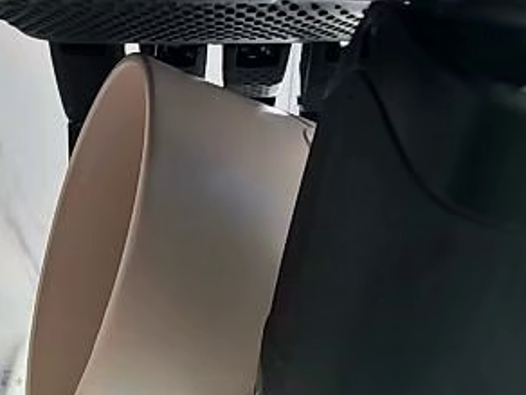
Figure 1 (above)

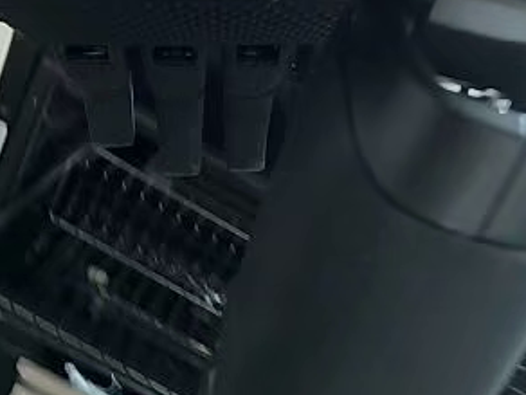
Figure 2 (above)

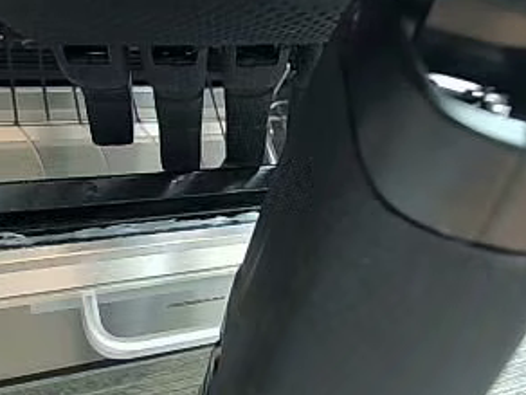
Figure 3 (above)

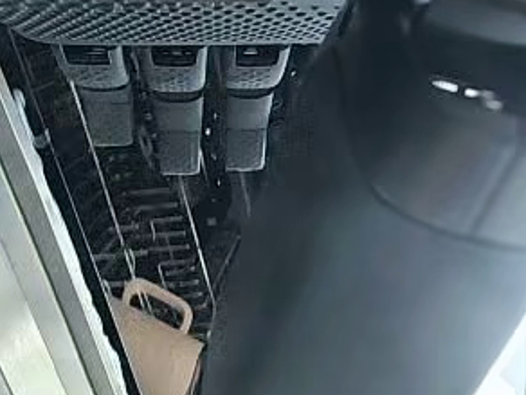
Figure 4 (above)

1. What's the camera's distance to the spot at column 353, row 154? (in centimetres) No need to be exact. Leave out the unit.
7
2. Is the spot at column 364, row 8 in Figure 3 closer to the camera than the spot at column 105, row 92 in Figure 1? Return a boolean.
True
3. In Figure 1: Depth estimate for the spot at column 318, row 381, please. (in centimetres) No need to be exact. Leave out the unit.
8
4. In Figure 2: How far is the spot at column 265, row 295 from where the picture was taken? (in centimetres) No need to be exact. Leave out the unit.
8
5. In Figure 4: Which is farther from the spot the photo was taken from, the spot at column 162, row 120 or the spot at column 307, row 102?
spot at column 162, row 120
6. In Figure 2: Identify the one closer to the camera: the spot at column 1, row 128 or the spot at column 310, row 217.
spot at column 310, row 217
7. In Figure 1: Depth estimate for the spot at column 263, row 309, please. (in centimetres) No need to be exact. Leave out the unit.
10
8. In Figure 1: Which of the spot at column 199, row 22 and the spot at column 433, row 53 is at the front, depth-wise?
spot at column 433, row 53
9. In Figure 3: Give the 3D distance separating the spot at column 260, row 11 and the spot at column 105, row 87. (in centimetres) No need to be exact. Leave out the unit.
8
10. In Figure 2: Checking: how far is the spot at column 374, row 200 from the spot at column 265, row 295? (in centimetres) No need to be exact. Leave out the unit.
2
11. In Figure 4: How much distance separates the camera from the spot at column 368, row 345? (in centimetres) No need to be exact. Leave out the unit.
8
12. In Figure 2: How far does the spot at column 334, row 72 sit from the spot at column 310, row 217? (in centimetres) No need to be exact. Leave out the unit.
2
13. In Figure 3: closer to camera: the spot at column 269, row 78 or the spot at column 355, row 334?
spot at column 355, row 334
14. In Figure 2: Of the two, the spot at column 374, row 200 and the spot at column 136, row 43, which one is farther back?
spot at column 136, row 43
